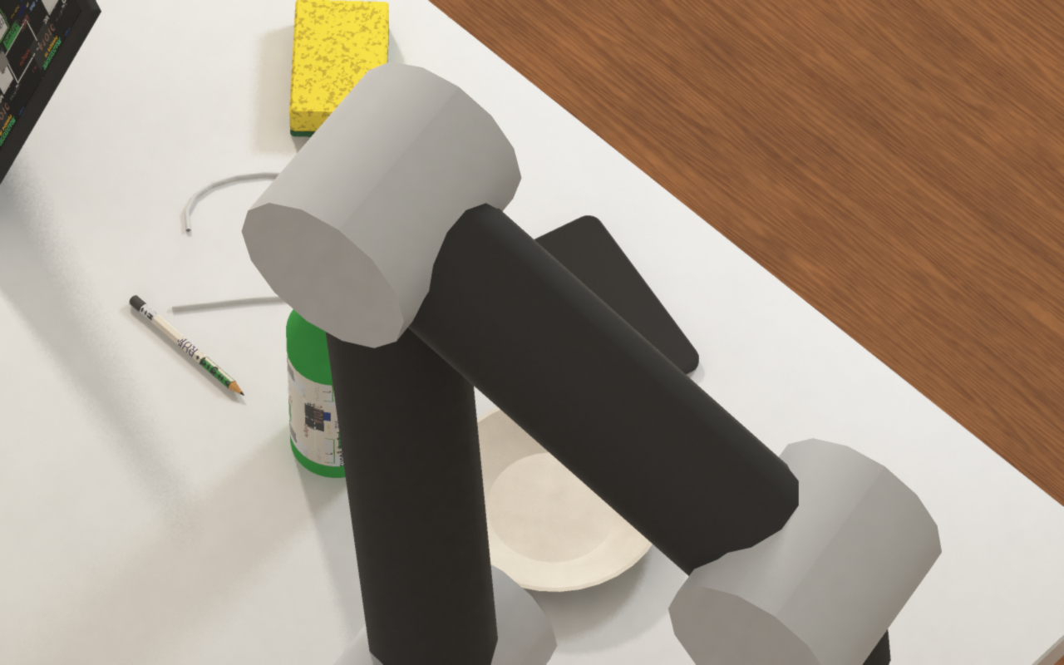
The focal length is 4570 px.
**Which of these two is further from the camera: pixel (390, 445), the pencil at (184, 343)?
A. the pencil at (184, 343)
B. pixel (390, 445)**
A

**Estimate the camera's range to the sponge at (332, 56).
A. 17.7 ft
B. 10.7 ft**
B

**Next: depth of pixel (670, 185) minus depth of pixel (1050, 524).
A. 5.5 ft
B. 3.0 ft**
B

